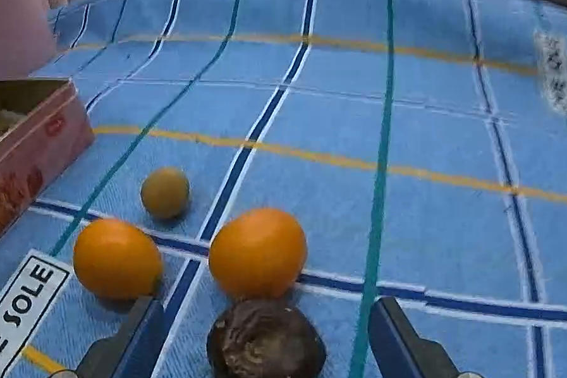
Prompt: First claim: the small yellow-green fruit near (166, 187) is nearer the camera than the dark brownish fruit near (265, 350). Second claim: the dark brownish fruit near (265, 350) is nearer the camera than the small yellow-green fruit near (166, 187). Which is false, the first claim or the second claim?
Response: the first claim

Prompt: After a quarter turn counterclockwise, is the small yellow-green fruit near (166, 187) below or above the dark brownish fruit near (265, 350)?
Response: below

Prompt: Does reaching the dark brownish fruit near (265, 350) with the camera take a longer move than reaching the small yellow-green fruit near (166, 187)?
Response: no

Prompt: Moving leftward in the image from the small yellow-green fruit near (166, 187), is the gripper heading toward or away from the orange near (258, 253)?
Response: away from

